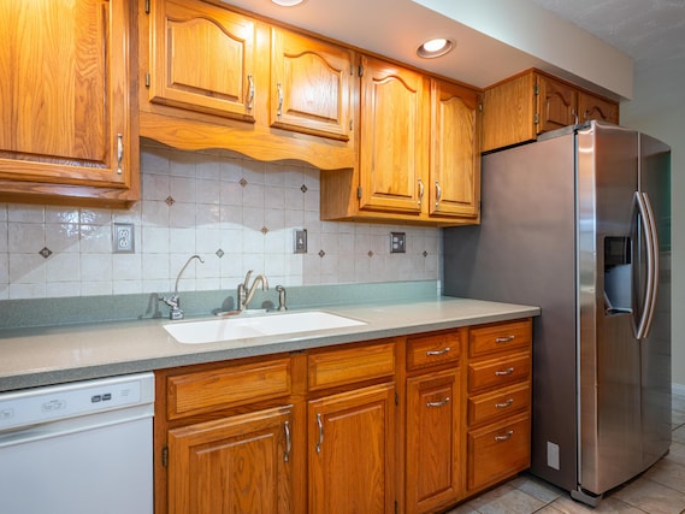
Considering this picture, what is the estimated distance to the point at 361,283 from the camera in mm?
2190

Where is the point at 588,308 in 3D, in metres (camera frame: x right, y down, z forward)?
(1.10, 0.23, 1.76)

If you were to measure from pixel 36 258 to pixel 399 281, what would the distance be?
1.74 metres

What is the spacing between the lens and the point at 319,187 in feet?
6.72

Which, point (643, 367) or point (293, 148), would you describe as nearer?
point (293, 148)

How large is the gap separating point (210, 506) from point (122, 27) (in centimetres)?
151

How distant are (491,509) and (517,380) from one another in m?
0.59

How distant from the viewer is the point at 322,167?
1.72 meters

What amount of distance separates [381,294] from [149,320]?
121 cm

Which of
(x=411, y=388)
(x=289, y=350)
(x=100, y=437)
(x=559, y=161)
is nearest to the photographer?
(x=100, y=437)

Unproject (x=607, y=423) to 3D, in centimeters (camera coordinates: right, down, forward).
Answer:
(121, 76, 179)

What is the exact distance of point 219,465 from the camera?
3.80 feet

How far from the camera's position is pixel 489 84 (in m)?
2.20

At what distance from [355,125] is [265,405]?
1.25m

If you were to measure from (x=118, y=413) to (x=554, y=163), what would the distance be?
202 cm

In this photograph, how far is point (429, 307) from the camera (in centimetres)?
199

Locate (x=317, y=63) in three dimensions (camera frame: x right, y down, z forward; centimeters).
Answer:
(-11, -83, 167)

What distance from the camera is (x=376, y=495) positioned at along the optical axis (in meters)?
1.47

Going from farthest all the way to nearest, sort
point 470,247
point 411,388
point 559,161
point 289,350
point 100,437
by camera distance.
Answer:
1. point 470,247
2. point 559,161
3. point 411,388
4. point 289,350
5. point 100,437

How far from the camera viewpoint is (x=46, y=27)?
115 cm

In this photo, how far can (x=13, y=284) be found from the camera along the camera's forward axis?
1378 mm

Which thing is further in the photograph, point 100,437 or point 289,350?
point 289,350

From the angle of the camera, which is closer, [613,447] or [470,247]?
[613,447]
